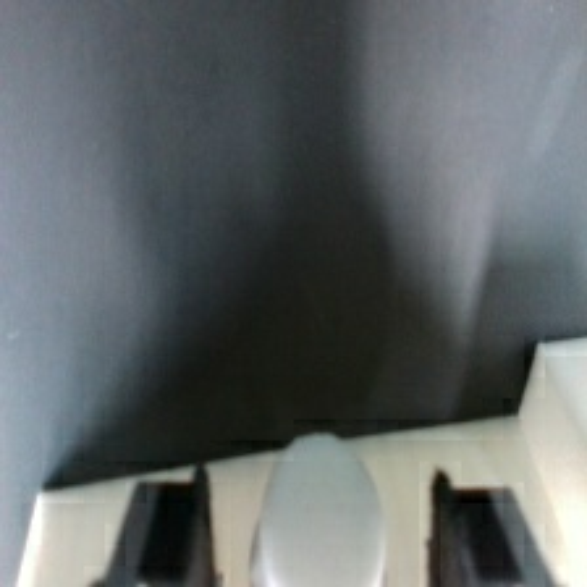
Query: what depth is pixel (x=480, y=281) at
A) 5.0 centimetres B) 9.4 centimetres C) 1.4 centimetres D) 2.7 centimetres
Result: B)
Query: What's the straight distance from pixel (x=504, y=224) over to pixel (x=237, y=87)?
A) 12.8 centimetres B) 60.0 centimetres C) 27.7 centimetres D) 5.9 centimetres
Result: D)
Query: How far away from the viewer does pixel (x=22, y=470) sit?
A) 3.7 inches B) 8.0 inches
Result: A)
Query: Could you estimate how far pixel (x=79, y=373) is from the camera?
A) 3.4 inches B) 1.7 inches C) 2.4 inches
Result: A)
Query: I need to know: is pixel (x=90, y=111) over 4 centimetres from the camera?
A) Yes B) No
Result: A)
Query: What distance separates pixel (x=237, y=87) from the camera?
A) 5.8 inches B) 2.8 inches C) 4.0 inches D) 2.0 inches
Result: B)
